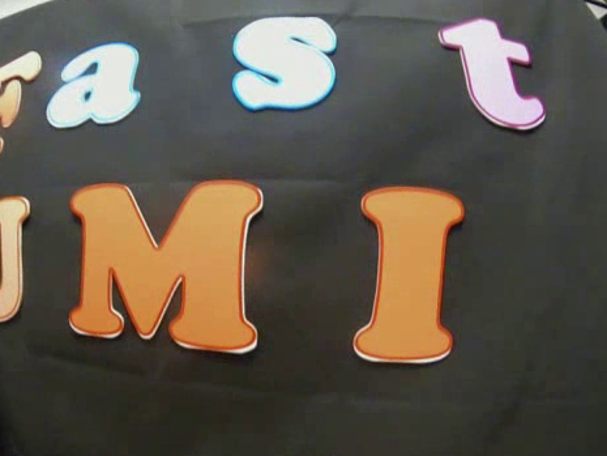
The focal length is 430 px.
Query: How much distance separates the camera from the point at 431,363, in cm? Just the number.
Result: 59.2
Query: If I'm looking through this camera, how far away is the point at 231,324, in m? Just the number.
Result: 0.630
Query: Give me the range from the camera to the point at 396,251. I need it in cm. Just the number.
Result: 62.5
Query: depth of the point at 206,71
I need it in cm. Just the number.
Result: 70.6
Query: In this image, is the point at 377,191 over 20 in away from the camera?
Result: Yep
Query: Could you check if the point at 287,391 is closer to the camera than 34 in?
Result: Yep
